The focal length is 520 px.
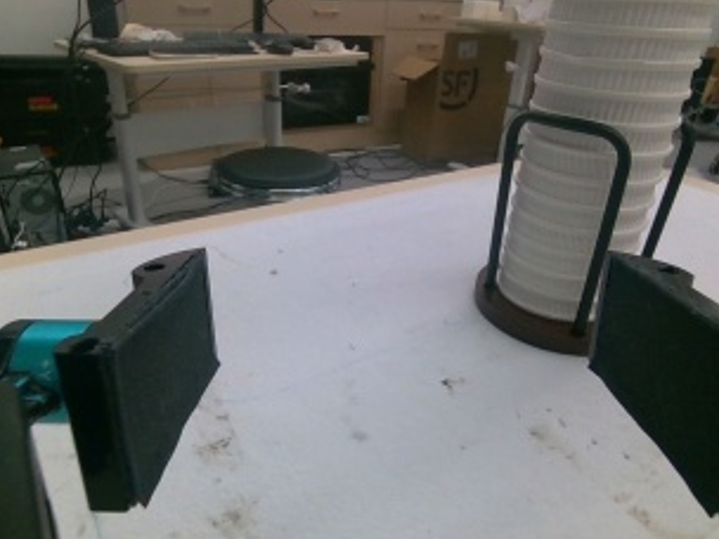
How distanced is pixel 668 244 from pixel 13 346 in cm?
48.9

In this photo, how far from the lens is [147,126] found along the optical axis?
1.74 m

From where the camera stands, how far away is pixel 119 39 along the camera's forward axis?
1506 mm

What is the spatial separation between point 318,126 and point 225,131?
0.94 m

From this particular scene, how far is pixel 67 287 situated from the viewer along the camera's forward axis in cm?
33.7

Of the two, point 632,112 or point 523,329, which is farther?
point 523,329

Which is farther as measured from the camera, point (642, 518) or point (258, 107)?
point (258, 107)

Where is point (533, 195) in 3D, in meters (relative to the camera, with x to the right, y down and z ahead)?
(0.099, -0.042, 0.292)

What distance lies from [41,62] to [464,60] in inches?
74.81

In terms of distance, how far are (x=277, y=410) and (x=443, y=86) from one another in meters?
2.53

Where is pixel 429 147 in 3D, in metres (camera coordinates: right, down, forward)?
(0.365, -0.636, 2.695)

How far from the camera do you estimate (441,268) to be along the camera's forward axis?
0.39 metres

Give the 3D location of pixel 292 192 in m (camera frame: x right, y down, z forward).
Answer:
(-0.155, -0.177, 1.187)

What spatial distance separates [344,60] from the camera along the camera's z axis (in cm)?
165.5

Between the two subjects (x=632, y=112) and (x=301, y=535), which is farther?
(x=632, y=112)

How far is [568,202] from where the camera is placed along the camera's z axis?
277mm

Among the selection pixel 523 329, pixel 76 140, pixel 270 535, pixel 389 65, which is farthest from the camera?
pixel 389 65

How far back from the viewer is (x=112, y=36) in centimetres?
156.5

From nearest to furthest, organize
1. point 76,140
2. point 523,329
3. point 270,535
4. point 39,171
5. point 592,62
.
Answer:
point 270,535 < point 592,62 < point 523,329 < point 39,171 < point 76,140

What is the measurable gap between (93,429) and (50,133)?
2.68 m

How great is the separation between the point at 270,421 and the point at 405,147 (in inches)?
108.91

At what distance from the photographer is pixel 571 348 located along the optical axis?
0.29m

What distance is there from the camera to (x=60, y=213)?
4.875 ft
